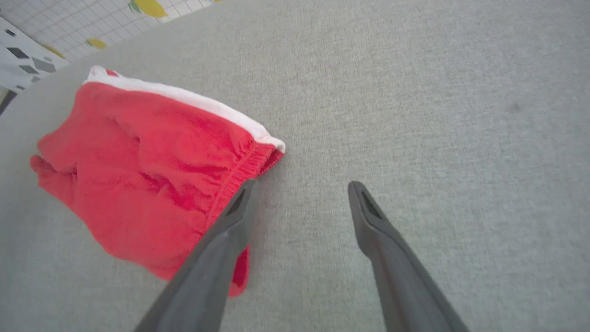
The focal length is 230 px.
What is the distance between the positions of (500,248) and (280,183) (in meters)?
0.136

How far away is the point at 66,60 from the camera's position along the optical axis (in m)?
0.981

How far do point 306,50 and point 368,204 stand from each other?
0.566ft

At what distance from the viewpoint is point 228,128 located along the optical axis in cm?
17.2

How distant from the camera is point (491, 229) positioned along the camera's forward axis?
12.4cm

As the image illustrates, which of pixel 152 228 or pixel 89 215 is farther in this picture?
pixel 89 215

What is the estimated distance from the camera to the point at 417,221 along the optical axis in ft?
0.446

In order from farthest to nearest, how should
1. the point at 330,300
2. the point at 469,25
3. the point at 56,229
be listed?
the point at 56,229, the point at 469,25, the point at 330,300

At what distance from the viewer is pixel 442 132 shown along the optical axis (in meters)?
0.150

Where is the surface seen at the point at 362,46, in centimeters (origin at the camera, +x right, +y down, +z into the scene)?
(5.9, -10.2, 19.5)

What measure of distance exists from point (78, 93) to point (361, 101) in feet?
1.086

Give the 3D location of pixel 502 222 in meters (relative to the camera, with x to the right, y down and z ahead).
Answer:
(0.116, 0.033, 0.124)

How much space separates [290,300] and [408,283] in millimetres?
103

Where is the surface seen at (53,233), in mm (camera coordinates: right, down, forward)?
(-249, 70, 223)

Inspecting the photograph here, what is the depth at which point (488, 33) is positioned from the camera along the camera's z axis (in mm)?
170

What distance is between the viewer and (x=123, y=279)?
182mm

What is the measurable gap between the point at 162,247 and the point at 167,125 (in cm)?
9.9

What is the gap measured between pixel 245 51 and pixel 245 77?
0.039 meters

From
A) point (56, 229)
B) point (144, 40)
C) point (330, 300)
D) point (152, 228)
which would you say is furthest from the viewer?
point (144, 40)

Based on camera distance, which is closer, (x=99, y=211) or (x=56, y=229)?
(x=99, y=211)

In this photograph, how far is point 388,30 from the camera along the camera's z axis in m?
0.196

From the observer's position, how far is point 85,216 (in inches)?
7.16

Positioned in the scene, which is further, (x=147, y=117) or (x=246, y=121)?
(x=147, y=117)
